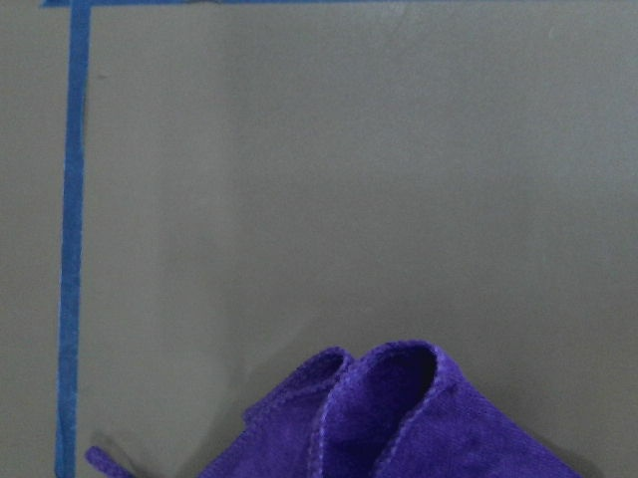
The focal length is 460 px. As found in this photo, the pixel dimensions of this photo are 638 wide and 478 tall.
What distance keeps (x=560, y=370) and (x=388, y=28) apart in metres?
0.164

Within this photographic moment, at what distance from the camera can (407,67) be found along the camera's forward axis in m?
0.198

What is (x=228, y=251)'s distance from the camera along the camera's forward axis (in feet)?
0.681

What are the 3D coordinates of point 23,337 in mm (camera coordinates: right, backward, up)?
(-141, -218, -47)

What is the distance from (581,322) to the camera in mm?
194

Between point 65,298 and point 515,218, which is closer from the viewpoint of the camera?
point 515,218

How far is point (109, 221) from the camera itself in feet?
0.698

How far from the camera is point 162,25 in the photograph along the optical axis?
208 millimetres

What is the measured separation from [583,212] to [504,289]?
1.79 inches

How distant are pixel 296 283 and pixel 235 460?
0.246 ft

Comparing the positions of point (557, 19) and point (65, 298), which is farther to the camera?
point (65, 298)

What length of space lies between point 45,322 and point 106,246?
47 millimetres

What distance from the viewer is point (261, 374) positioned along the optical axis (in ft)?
0.681

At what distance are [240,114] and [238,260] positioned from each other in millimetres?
66

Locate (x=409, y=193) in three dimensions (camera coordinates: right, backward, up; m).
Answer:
(0.038, -0.199, 0.019)

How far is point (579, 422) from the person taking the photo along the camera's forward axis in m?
0.195

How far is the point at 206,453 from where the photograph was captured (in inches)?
8.29

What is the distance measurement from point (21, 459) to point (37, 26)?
0.205 m

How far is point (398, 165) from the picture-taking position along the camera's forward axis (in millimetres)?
199

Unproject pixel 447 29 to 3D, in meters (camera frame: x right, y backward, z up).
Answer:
(0.054, -0.196, 0.089)
